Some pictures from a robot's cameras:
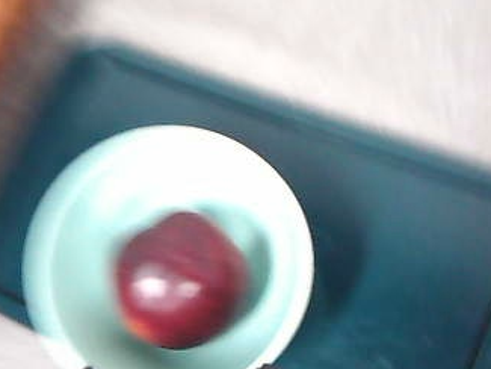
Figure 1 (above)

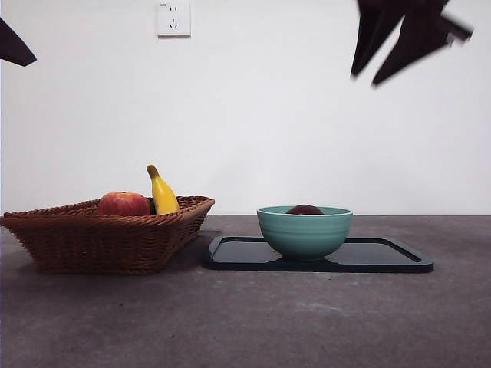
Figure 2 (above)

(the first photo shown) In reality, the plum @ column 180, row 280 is 2 inches wide.
